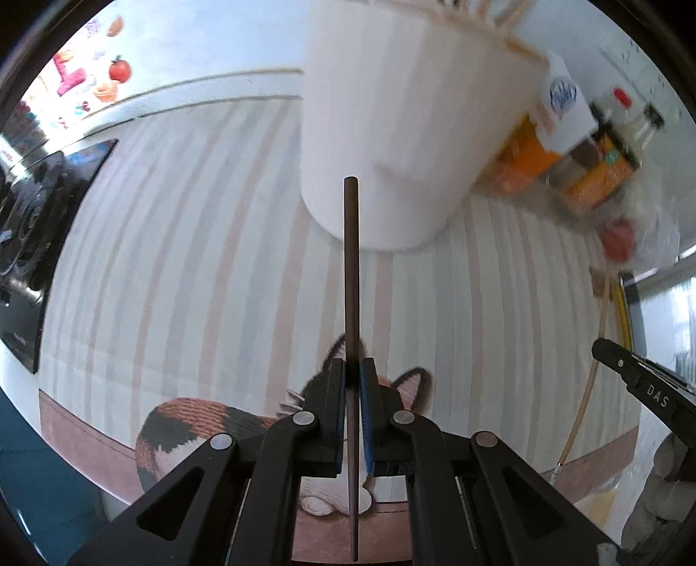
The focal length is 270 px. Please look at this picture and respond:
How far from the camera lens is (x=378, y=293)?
9.38 inches

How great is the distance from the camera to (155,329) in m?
0.202

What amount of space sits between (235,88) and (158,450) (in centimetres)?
48.4

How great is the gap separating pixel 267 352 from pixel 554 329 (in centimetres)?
32.2

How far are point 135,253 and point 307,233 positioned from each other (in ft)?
0.645

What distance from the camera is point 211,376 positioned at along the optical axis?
198mm

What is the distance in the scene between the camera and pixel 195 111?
0.962ft

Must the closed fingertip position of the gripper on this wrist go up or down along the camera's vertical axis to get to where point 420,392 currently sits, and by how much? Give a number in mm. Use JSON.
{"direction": "down", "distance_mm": 51}

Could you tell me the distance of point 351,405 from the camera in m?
0.112

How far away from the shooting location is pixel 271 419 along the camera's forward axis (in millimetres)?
194

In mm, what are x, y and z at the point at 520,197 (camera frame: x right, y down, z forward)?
(236, -135, 297)

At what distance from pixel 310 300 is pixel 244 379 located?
0.089 meters

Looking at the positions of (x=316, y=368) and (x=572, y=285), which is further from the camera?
(x=572, y=285)

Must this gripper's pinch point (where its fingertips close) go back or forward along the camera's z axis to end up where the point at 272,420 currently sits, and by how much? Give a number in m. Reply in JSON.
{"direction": "forward", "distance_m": 0.063}

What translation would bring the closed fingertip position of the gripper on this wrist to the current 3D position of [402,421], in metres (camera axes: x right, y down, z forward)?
(0.015, 0.002, -0.060)

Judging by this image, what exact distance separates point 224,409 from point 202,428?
0.093ft

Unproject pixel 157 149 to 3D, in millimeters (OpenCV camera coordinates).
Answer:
(-279, -209, 264)

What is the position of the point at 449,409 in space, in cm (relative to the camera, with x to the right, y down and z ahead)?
(9.0, 10.5, 21.4)

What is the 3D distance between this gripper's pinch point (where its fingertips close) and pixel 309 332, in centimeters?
9.7

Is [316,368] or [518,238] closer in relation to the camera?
[316,368]

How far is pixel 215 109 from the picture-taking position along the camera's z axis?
296 mm

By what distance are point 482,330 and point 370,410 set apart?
0.676 feet

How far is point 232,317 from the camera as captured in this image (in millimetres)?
216

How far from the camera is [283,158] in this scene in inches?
10.73

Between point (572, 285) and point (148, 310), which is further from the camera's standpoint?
point (572, 285)
